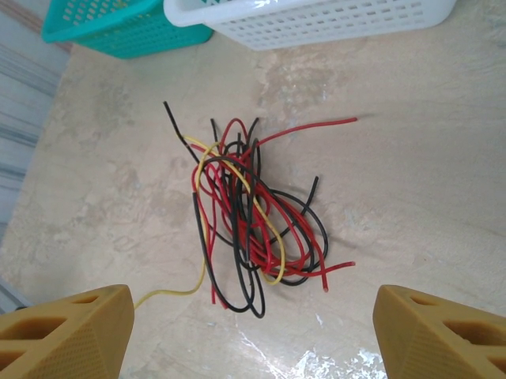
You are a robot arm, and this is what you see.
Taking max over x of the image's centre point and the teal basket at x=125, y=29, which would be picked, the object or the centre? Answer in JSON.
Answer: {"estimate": "the centre"}
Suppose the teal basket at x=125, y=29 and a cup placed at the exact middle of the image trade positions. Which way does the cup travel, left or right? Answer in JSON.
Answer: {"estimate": "left"}
